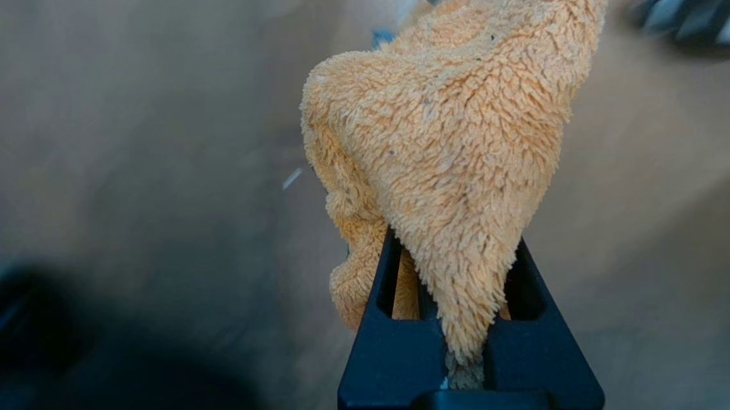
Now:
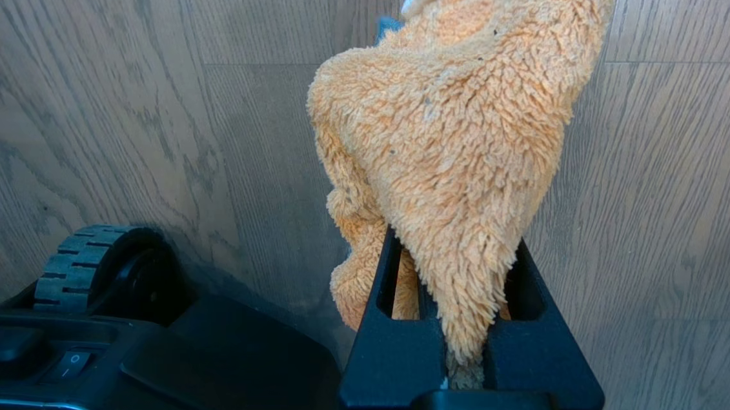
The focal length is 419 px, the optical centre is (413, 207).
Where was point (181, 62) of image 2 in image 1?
[78, 91]
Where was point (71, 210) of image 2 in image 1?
out of view
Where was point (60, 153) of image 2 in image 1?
out of view
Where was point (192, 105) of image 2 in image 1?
[92, 136]
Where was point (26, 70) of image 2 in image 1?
out of view
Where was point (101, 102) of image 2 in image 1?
out of view
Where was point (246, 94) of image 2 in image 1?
[155, 126]
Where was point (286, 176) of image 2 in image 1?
[200, 210]
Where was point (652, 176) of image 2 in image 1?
[557, 207]
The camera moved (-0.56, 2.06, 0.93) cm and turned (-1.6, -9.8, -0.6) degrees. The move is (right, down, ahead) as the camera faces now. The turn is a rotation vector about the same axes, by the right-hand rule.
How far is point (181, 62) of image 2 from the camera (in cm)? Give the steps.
Same point in image 1: (78, 91)
Lens distortion: small
Without the rotation = (78, 91) rotated by (1.6, 9.8, 0.6) degrees = (181, 89)
Shift in y = 89 - 62 = 27 px
Pixels from centre = 89 - 207 = -118 px
Depth = (focal length * move down - pixels from centre * move ahead) / shift = (419 * 2.06 - (-118) * 0.93) / 27 = (863.14 - (-109.74)) / 27 = 972.88 / 27 = 36.0 cm
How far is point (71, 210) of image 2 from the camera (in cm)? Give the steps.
Same point in image 1: out of view, so can't triangulate
Estimated depth ≈ 44.2 cm
